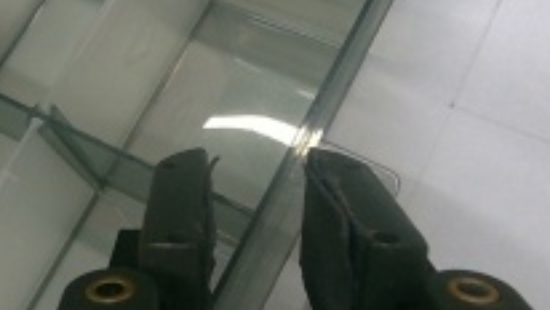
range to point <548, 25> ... 6 inches
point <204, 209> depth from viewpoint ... 3 inches
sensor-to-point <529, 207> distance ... 6 inches
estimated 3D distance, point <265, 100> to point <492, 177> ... 2 inches
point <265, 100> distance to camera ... 6 inches
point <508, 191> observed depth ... 6 inches
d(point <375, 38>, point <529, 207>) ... 2 inches
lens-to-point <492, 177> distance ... 6 inches
